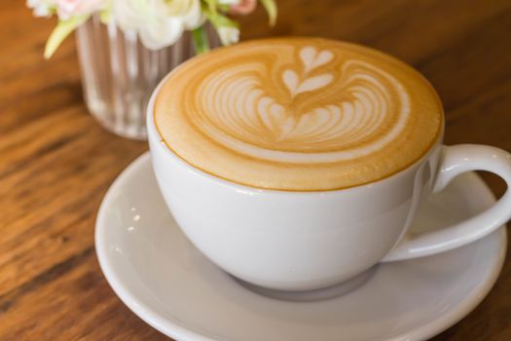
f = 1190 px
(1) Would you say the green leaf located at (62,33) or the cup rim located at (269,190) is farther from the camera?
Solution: The green leaf.
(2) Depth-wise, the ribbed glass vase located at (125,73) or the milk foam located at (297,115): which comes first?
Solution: The milk foam.
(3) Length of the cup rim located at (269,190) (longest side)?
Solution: 0.098 m.
